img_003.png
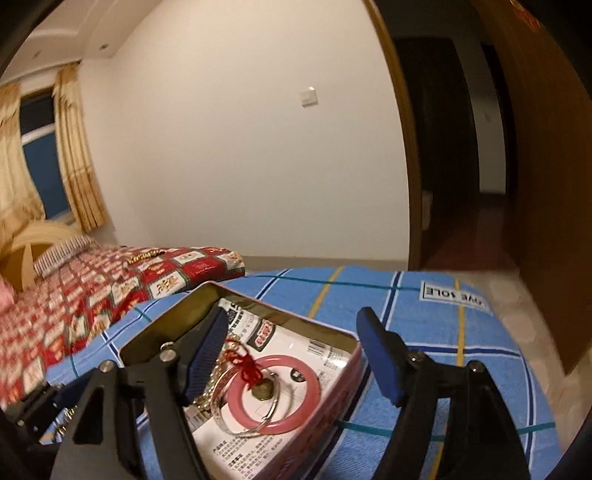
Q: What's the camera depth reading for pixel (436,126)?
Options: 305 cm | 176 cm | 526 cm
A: 176 cm
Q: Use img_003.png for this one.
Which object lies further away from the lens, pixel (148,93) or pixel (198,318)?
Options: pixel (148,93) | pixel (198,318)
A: pixel (148,93)
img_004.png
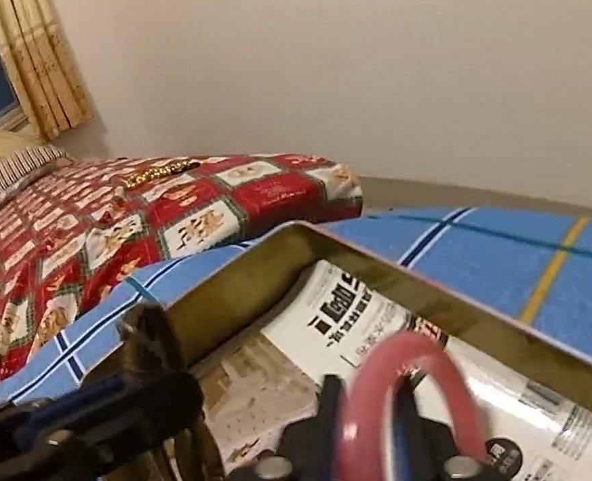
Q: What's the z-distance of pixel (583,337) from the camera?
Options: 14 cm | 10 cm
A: 14 cm
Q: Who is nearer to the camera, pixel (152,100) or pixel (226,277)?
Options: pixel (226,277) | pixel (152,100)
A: pixel (226,277)
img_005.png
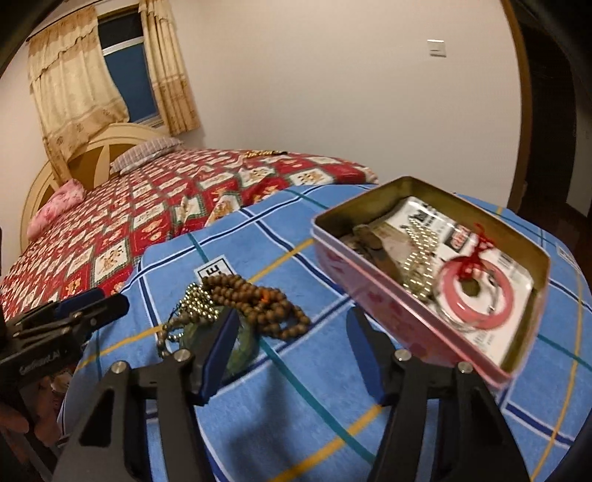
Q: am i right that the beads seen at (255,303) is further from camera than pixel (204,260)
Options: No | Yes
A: No
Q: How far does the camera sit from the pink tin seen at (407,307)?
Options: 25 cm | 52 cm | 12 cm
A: 12 cm
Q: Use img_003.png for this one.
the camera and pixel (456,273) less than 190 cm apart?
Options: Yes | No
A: Yes
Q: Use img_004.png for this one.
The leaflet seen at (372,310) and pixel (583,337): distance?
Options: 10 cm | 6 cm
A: 10 cm
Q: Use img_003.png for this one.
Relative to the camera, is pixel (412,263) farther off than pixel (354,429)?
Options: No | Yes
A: Yes
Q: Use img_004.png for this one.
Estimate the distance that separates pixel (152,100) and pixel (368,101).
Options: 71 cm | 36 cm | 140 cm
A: 140 cm
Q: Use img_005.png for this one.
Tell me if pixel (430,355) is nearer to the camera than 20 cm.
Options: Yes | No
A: Yes
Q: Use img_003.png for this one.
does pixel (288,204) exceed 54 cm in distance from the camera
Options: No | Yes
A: Yes
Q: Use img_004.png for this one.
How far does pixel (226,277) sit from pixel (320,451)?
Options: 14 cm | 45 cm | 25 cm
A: 14 cm
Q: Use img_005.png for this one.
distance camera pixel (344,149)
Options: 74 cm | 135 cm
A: 135 cm
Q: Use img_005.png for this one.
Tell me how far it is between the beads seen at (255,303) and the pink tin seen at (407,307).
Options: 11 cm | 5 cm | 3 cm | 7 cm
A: 11 cm
